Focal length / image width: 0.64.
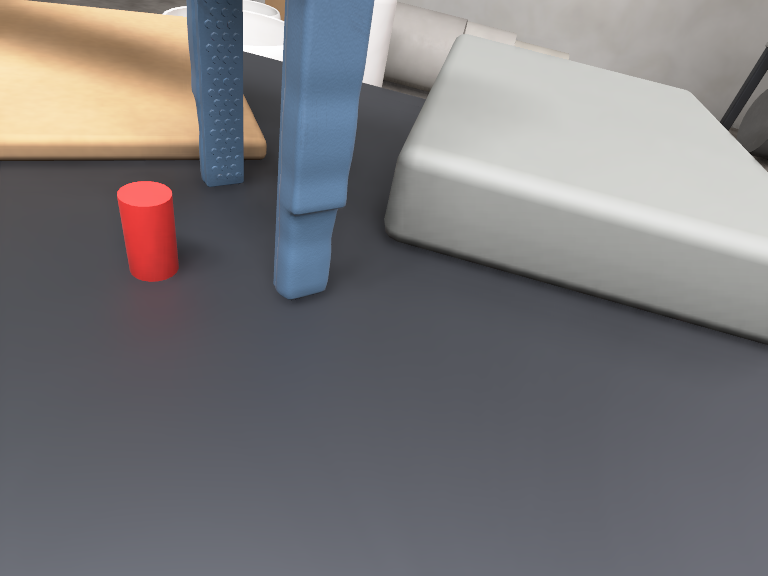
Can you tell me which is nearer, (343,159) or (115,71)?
(343,159)

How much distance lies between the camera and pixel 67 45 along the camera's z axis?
0.964ft

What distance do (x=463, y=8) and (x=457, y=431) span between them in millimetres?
4291

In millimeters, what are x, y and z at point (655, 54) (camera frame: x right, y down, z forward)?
(2023, -1740, 3716)

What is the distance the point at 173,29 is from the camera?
1.164 ft

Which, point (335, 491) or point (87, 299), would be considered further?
point (87, 299)

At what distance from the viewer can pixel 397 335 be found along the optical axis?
0.174 metres

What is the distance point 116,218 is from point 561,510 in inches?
7.34

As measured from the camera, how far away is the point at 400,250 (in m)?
0.215

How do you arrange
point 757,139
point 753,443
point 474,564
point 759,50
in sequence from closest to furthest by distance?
point 474,564 < point 753,443 < point 757,139 < point 759,50

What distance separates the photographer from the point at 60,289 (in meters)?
0.162

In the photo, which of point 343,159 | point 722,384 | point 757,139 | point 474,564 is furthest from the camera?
point 757,139

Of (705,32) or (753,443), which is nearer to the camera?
(753,443)

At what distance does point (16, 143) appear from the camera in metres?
0.207

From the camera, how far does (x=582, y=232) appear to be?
19.3 cm

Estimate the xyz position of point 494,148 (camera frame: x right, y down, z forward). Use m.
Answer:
(0.045, -0.057, 0.204)

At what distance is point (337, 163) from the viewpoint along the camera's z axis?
0.477 ft

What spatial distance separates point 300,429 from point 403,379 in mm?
37

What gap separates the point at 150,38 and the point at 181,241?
216mm

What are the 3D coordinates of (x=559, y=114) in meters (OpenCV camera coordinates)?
(0.091, -0.089, 0.257)

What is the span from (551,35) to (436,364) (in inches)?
169.02

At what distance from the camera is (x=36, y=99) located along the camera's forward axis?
0.768ft

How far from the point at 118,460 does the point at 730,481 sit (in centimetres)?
17.4
